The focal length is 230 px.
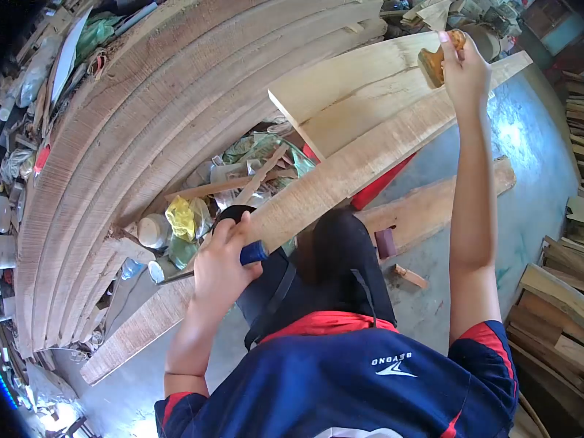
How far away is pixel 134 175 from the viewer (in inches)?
23.20

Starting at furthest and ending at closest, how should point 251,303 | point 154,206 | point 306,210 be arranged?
point 154,206 > point 251,303 > point 306,210

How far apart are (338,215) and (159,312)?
551 millimetres

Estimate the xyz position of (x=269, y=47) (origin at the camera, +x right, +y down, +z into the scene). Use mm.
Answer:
(-78, -527, 541)

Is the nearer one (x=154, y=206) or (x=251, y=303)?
(x=251, y=303)

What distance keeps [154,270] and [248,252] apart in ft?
2.189

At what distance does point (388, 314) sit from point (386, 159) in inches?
15.00

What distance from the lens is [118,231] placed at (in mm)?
599

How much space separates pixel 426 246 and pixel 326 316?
63.4 cm

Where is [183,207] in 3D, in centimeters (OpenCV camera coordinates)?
(-37.8, -4.3, 71.4)

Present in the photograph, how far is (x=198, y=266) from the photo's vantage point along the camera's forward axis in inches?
11.54

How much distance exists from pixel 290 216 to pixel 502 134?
1479 mm

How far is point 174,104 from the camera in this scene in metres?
0.509

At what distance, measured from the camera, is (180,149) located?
0.642m

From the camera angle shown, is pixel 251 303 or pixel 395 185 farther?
pixel 395 185

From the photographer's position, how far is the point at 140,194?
632 millimetres

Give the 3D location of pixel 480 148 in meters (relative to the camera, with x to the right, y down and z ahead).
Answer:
(0.233, -0.092, 0.195)

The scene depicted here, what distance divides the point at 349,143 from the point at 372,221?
50.9cm

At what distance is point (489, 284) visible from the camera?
0.209 metres

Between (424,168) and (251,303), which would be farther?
(424,168)

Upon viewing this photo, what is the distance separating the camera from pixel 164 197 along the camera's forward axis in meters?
0.769

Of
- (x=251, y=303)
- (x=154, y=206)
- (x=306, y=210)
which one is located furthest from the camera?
(x=154, y=206)

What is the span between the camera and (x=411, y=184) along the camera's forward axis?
2.701 feet
